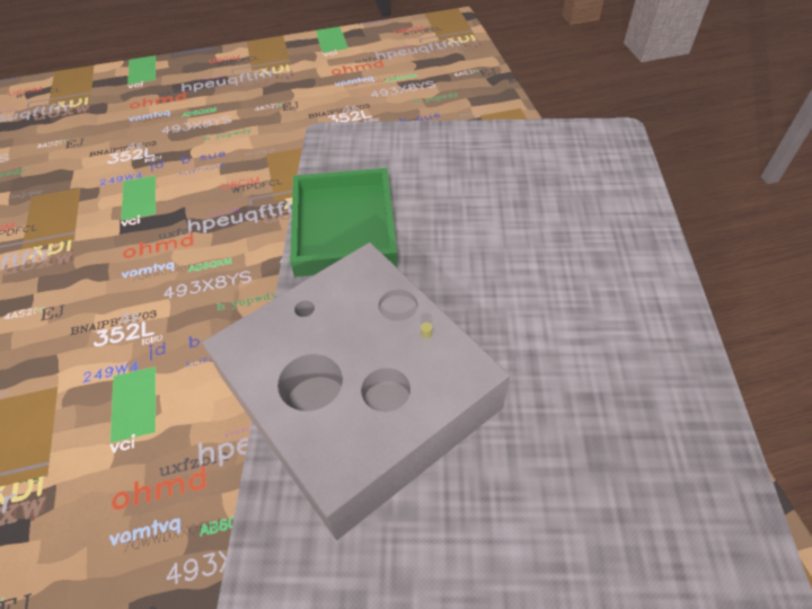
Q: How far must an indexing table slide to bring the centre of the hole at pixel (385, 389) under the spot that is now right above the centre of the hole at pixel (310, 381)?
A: 4 cm
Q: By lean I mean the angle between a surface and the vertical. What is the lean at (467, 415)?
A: 1°
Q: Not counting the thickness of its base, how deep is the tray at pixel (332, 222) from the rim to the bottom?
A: 1 cm
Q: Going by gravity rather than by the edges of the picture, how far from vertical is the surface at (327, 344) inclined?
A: 90°
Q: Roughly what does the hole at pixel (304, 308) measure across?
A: 1 cm
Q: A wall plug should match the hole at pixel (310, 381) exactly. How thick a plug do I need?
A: 3 cm
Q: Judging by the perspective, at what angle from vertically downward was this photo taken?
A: 37°
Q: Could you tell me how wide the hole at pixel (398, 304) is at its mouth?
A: 2 cm
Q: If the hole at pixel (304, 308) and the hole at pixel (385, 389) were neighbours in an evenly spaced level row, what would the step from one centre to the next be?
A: 6 cm
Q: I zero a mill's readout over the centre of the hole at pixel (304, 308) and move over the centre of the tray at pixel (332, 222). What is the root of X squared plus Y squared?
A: 9 cm
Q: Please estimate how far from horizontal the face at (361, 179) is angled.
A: 86°
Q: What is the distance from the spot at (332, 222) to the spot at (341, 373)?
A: 13 cm
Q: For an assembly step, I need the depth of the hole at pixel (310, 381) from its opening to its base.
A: 2 cm
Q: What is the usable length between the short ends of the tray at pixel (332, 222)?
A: 7 cm
